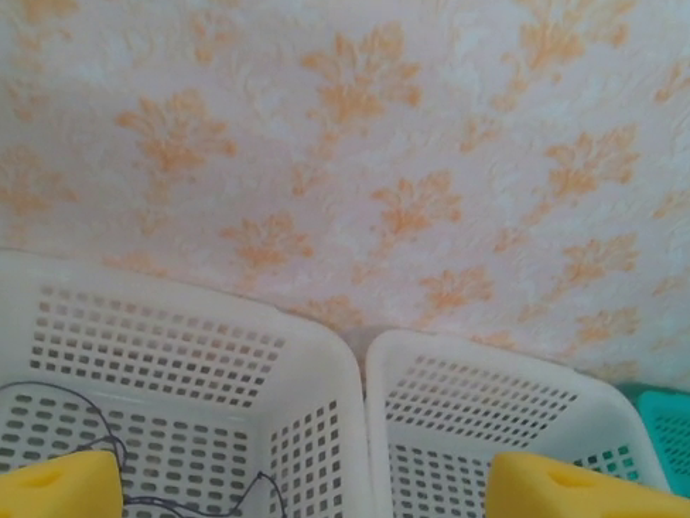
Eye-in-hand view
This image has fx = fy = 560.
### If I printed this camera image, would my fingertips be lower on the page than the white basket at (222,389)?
yes

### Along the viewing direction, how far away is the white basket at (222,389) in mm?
419

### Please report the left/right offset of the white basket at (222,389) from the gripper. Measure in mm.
60 to the left

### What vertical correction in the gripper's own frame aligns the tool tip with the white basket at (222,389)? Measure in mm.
190 down

